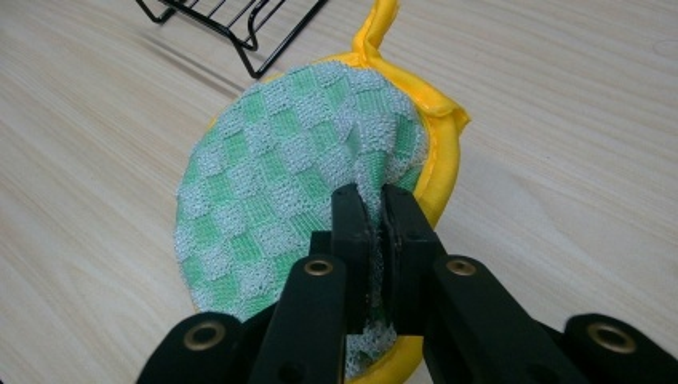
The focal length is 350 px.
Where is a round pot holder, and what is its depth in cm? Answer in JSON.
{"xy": [344, 124], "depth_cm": 11.9}
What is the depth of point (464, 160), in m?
0.208
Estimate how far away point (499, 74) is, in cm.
22.5
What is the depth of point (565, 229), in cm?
18.7
